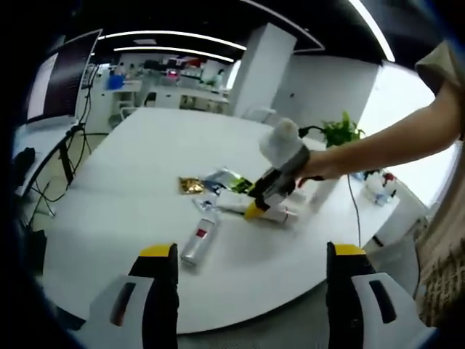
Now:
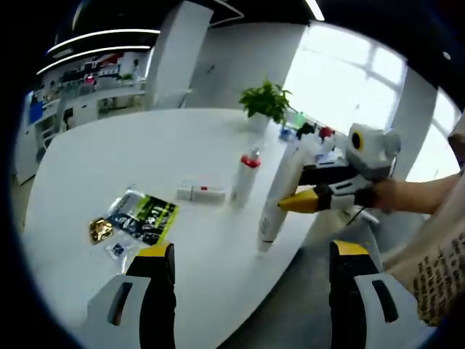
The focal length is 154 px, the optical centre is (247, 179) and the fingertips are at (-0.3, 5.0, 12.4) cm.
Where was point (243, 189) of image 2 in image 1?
[321, 197]
